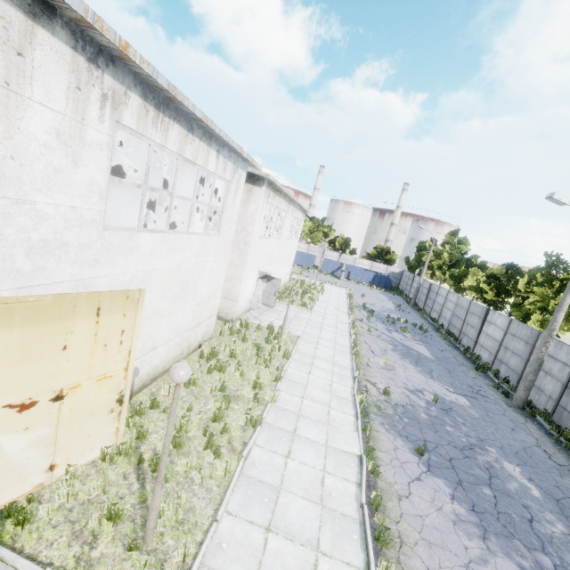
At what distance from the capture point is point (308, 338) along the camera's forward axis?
54.6ft

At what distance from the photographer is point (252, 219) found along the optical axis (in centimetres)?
1485

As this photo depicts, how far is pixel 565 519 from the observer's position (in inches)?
313

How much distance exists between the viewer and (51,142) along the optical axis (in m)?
4.35

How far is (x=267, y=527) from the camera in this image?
577 cm

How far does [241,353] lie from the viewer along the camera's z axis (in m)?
12.9

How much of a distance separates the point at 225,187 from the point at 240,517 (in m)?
9.81

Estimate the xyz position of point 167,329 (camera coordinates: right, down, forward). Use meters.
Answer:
(-3.81, 1.43, 9.27)

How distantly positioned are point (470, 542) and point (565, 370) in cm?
1207

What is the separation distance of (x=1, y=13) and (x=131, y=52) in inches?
67.4

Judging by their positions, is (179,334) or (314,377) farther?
(314,377)

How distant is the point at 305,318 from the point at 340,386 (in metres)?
8.55

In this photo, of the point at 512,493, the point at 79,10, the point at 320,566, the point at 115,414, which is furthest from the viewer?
the point at 512,493

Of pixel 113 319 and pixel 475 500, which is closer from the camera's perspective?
pixel 113 319

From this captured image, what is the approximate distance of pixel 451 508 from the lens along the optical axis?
289 inches

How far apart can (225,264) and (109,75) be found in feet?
26.6

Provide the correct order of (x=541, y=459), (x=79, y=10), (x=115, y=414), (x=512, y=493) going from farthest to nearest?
(x=541, y=459) → (x=512, y=493) → (x=115, y=414) → (x=79, y=10)

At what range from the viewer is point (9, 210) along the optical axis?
13.3ft

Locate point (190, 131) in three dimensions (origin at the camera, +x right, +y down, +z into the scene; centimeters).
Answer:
(-251, -406, 754)

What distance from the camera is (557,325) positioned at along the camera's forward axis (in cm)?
1359

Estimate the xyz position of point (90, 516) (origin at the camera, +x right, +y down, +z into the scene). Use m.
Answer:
(-3.55, 4.22, 5.20)

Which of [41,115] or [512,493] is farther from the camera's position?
[512,493]

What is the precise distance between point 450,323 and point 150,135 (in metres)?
29.5
